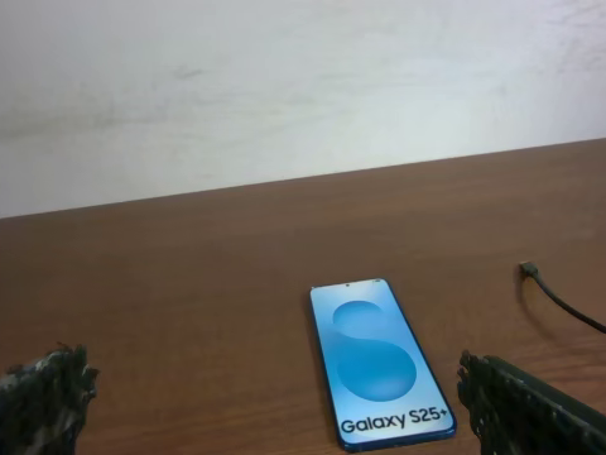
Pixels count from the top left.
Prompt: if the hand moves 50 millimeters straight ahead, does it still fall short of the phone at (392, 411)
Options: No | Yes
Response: Yes

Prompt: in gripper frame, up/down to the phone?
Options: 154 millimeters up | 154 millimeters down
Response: 154 millimeters down

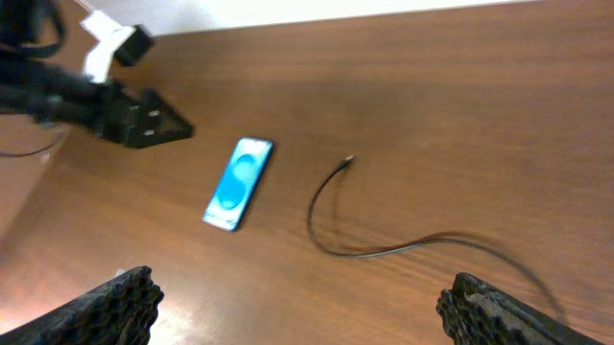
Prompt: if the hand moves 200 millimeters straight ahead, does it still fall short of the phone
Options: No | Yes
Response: Yes

